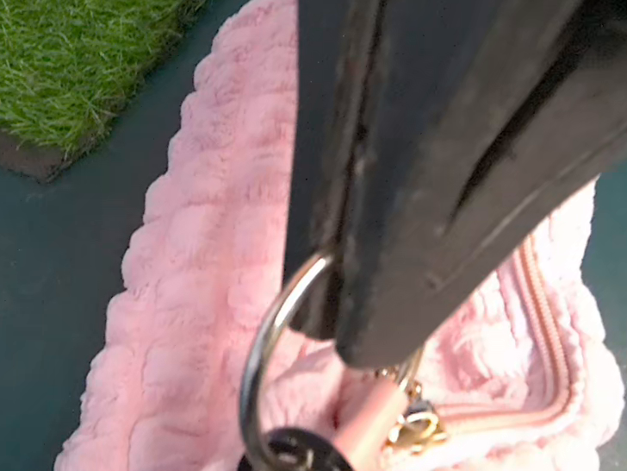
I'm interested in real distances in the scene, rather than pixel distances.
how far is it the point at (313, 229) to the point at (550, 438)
7.4 cm
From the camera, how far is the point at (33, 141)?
28.0 cm
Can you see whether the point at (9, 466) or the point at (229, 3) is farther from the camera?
the point at (229, 3)
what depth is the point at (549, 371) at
12.3 cm
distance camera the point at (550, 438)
11.8 cm
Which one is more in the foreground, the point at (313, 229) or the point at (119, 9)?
the point at (313, 229)
